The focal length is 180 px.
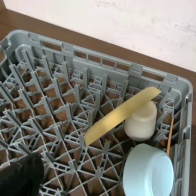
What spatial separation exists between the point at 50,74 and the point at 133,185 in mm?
364

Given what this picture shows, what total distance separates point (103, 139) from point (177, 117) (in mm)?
203

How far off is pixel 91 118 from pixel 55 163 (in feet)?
0.412

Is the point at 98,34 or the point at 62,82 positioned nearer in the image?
the point at 62,82

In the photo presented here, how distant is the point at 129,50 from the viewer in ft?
2.026

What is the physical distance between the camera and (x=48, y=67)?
0.509 metres

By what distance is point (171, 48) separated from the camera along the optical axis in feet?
1.794

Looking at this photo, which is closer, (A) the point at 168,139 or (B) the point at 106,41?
(A) the point at 168,139

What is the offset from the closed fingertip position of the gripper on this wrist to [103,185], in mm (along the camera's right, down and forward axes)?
(1, 157, 289)

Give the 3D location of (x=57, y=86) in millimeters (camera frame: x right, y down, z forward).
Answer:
(-99, -29, 459)

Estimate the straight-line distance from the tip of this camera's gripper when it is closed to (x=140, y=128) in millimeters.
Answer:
285

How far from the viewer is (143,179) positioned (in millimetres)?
295

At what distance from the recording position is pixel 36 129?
43.6cm

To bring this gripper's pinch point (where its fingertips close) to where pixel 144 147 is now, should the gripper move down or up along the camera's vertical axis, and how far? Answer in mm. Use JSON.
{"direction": "down", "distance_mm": 65}

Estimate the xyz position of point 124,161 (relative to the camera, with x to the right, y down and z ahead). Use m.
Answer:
(0.062, 0.149, 0.407)

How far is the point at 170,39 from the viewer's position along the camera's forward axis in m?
0.525

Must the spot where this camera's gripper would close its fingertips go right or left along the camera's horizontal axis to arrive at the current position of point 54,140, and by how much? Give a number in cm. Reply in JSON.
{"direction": "left", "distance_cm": 11.3}

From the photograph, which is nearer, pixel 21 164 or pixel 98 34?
pixel 21 164

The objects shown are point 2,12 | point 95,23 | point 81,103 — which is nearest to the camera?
point 81,103

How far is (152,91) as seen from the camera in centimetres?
30.0

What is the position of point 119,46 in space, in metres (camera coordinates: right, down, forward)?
(0.080, -0.185, 0.625)

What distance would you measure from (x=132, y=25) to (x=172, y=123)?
1.051 ft

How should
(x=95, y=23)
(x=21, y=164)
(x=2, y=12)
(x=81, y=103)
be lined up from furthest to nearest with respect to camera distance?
(x=2, y=12)
(x=95, y=23)
(x=81, y=103)
(x=21, y=164)

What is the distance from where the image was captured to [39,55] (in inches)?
21.57

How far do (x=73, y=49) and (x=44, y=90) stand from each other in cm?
13.8

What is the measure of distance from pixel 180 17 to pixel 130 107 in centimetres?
34.4

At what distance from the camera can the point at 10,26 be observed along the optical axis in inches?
25.85
